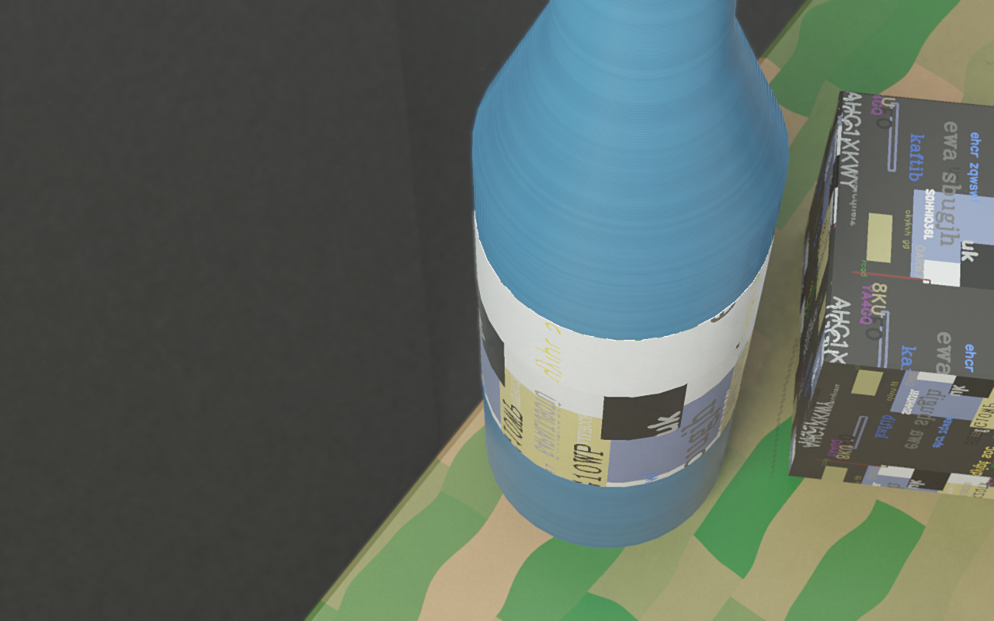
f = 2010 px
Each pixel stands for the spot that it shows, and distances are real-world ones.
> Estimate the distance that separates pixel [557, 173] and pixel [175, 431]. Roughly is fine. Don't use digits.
twenty-six inches
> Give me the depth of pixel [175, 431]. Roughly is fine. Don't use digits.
thirty-nine inches
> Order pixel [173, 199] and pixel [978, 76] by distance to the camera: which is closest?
pixel [978, 76]
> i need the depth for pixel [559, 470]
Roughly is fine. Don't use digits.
eighteen inches
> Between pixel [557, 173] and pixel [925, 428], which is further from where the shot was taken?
pixel [925, 428]
